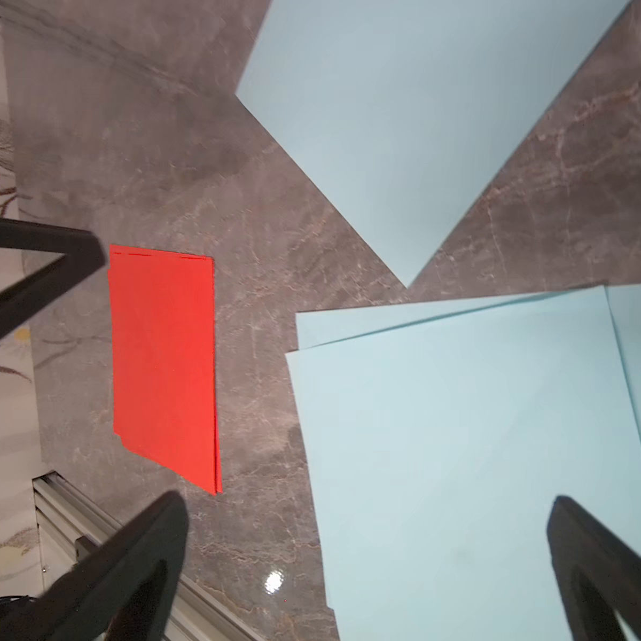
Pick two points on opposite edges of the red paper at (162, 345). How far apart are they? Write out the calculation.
Real span ≈ 19.9 cm
Edge pixels: (159, 251), (168, 468)
Span in pixels = sqrt((168 - 159)^2 + (468 - 251)^2) = 217 px
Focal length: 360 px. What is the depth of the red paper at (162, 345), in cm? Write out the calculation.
Distance = focal length * real span / span in pixels = 360 * 19.9 / 217 = 33.0 cm
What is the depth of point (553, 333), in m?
0.157
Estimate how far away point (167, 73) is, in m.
0.311
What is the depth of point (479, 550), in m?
0.183
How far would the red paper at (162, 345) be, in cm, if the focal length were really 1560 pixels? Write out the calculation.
Distance = focal length * real span / span in pixels = 1560 * 19.9 / 217 = 143.1 cm
